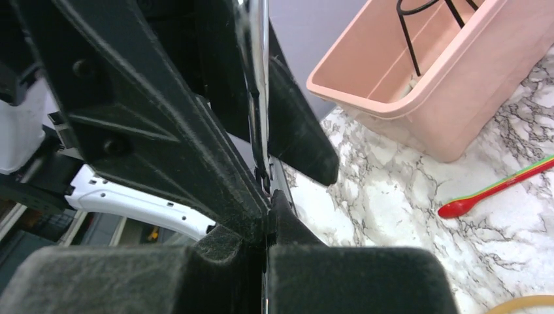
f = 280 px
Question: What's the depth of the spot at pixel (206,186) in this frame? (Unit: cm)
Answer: It's 8.6 cm away.

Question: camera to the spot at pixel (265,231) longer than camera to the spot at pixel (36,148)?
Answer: no

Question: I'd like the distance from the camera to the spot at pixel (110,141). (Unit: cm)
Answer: Roughly 10.7 cm from the viewpoint.

